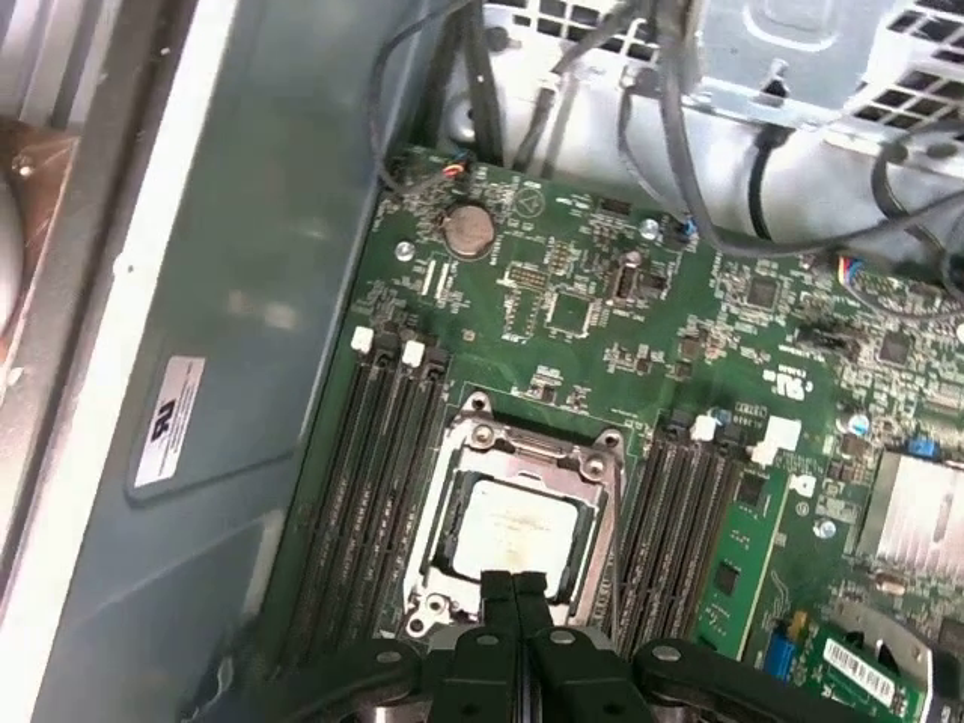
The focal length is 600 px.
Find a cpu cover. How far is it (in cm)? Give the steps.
Location: (530, 440)
Edge pixels: (422, 507), (607, 558)
Apparent span = √((607 - 422)² + (558 - 507)²) = 192 px
Physical span ≈ 7.7 cm
Distance from the camera = focal length · physical span / apparent span = 600 · 7.7 / 192 = 24.1 cm
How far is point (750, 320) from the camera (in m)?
0.243
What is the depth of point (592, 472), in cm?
23.6
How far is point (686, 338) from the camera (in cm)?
24.2
